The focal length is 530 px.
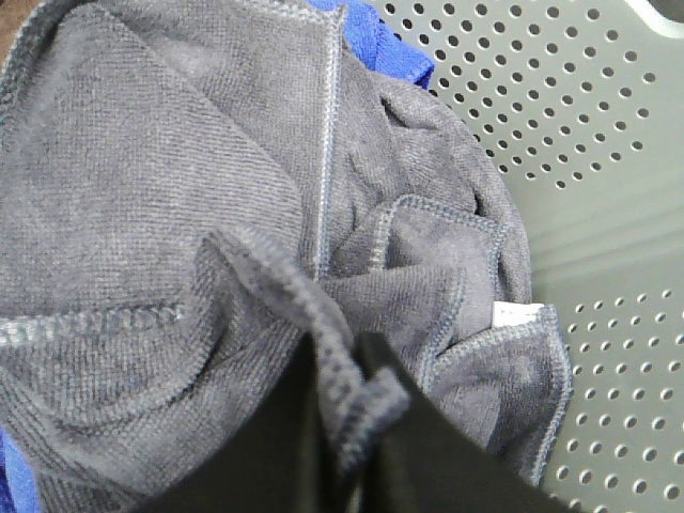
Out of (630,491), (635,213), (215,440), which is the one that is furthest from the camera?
(635,213)

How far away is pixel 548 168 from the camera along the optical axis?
0.818ft

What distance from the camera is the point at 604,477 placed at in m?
0.165

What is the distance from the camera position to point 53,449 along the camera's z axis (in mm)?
123

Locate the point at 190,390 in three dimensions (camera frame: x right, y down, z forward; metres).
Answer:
(-0.037, 0.039, 0.131)

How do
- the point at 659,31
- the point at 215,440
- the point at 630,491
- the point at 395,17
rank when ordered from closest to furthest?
the point at 215,440 < the point at 630,491 < the point at 659,31 < the point at 395,17

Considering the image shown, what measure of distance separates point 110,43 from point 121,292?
2.75 inches

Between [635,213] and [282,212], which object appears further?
[635,213]

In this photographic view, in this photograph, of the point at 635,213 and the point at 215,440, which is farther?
the point at 635,213

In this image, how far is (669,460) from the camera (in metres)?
0.150

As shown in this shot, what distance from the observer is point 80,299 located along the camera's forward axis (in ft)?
0.428

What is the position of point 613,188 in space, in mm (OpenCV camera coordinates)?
(117, -19, 226)

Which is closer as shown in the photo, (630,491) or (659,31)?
(630,491)

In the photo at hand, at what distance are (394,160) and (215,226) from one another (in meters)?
0.088

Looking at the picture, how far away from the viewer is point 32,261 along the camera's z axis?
132mm

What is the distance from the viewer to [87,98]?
0.473ft

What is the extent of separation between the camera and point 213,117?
0.505ft

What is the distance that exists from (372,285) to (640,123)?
12.5 centimetres

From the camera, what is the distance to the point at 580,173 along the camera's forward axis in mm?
237

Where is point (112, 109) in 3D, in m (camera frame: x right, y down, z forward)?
(-0.062, -0.034, 0.145)

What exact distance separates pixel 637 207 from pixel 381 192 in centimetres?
10.7

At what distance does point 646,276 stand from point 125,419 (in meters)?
0.191

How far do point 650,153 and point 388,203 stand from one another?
0.105 metres
